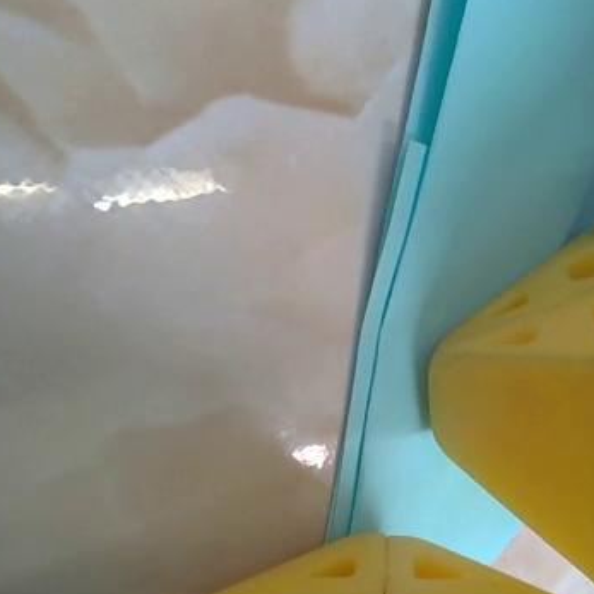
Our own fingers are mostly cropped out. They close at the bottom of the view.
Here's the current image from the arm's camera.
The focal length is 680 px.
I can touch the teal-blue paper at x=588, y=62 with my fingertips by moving 1.3 inches to the right, 2.5 inches up and 1.9 inches forward.
